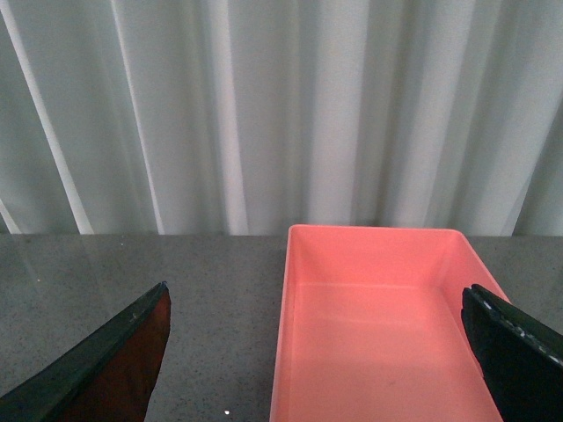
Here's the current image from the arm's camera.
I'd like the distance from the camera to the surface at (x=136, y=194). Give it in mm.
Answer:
The depth is 691 mm.
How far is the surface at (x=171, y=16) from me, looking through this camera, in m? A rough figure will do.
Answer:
It's about 0.52 m away.
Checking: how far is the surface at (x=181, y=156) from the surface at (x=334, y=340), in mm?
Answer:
About 406 mm apart.
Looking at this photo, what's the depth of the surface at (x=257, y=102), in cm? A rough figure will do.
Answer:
57 cm from the camera.
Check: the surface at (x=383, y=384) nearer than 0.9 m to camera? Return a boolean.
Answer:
True
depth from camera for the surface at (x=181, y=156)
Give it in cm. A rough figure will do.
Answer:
That's 63 cm.
